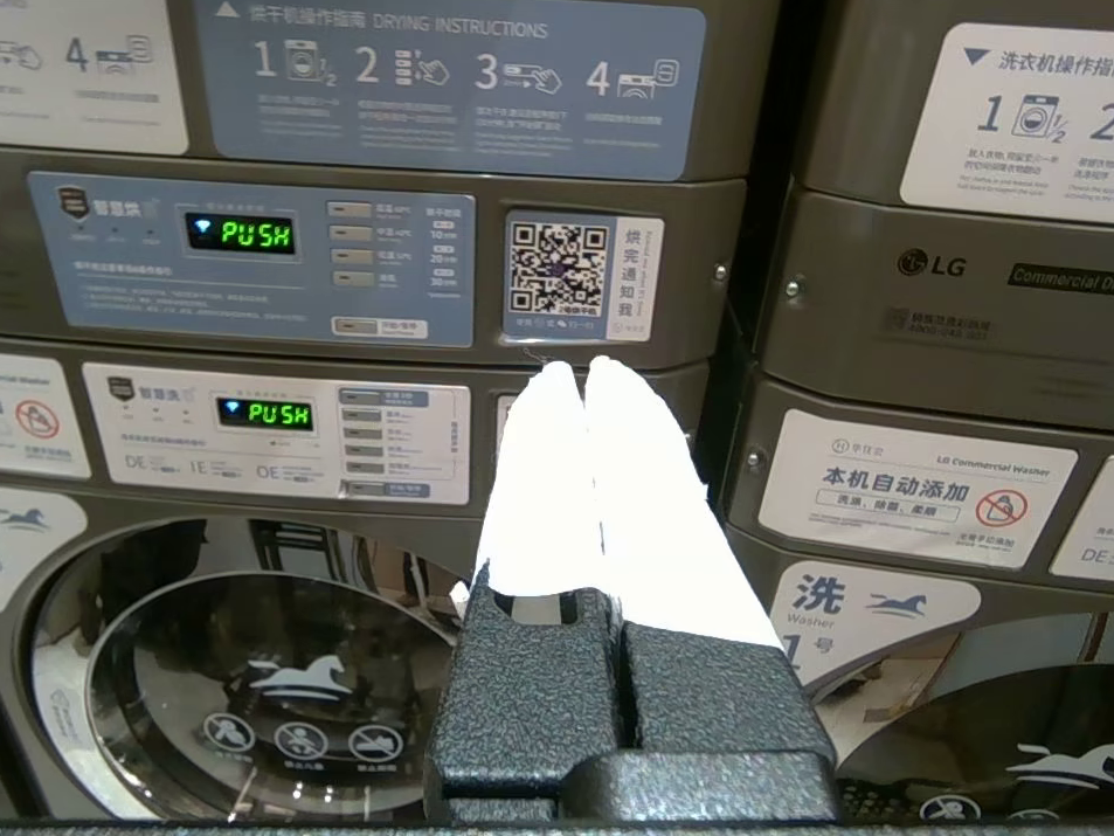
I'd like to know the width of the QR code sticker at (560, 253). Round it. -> 6 cm
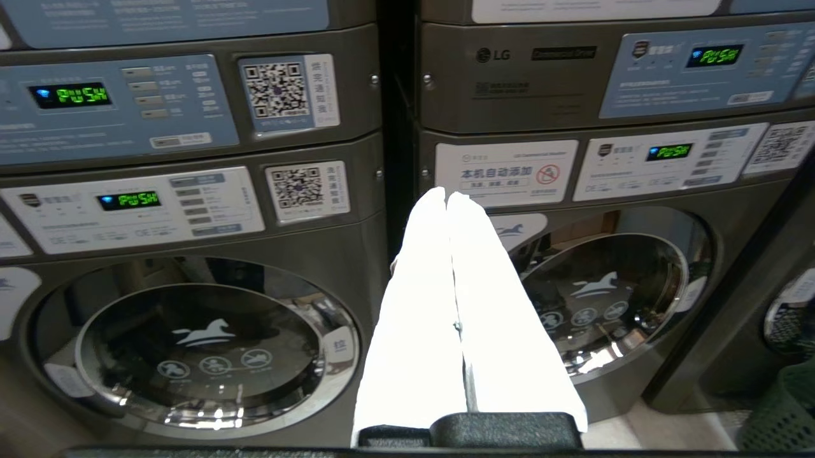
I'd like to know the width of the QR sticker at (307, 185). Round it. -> 10 cm
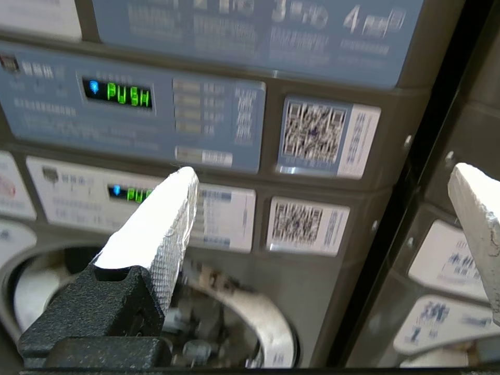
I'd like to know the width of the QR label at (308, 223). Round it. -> 10 cm
